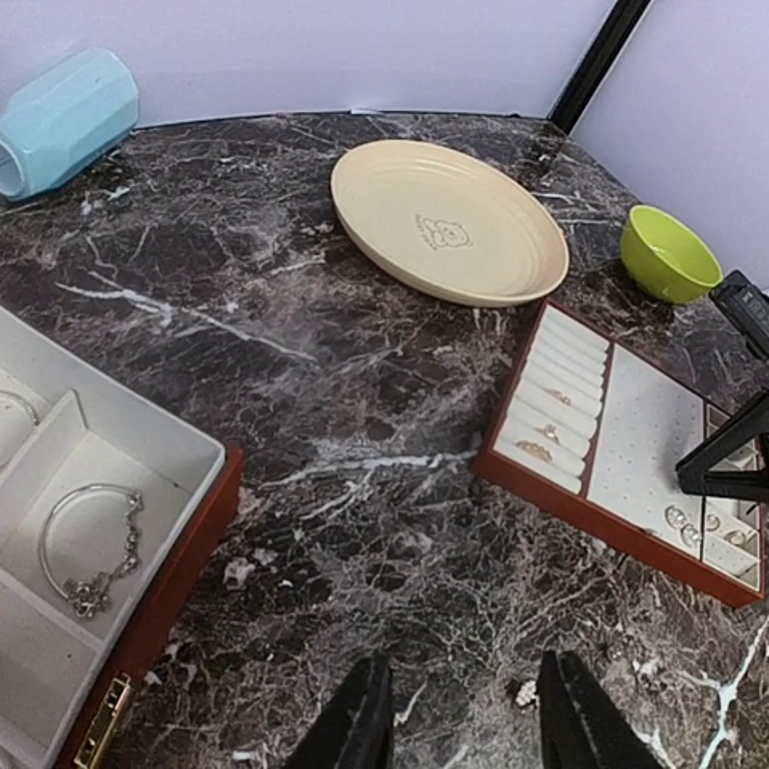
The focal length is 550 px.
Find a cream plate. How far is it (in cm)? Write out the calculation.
Pixel: (445, 220)
Opposite edges: (332, 172), (564, 279)
Apparent size = √((564 - 332)² + (279 - 172)²) = 255 px
Actual size ≈ 19.6 cm
Distance = focal length × actual size / apparent size = 550 × 19.6 / 255 = 42.3 cm
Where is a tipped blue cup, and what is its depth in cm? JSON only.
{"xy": [53, 119], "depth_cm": 25.9}
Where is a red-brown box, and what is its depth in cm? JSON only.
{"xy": [146, 615], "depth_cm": 15.5}
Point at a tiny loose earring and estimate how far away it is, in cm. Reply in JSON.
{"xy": [522, 694], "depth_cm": 23.9}
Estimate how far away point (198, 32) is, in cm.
37.0
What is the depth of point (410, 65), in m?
0.544
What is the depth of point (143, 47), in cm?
34.8
